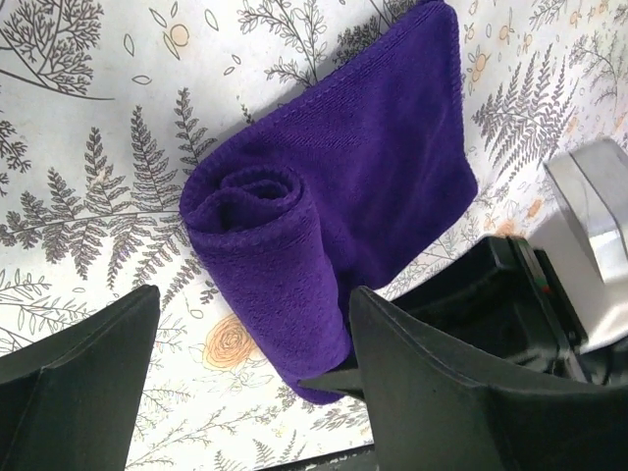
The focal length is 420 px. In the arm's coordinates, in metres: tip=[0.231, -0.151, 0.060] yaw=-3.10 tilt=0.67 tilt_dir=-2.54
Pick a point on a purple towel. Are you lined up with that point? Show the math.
Purple towel: at (330, 191)
Spot straight below the gripper: (236, 278)
Gap right in the picture ≈ 0.079 m
Gap up in the picture ≈ 0.003 m
Picture right, in the arm's axes = (cos(yaw), sin(yaw)) = (cos(-3.10), sin(-3.10)) = (-0.999, -0.042)
Picture up, in the arm's axes = (-sin(yaw), cos(yaw)) = (0.042, -0.999)
Move = gap right * picture right + gap up * picture up = 0.079 * (-0.999, -0.042) + 0.003 * (0.042, -0.999) = (-0.079, -0.006) m
New position = tip + move = (0.231, -0.151) + (-0.079, -0.006) = (0.152, -0.157) m
Length of the move = sqrt((-0.079)^2 + (-0.006)^2) = 0.079 m
Lined up (within 0.02 m)? 0.079 >= 0.02, so no
